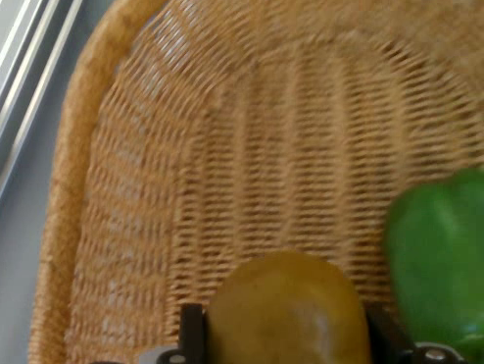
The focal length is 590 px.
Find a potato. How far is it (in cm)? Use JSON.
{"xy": [295, 340], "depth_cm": 15.0}
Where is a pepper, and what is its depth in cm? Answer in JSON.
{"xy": [440, 265], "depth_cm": 24.6}
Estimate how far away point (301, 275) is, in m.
0.16
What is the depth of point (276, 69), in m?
0.37
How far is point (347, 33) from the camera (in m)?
0.36
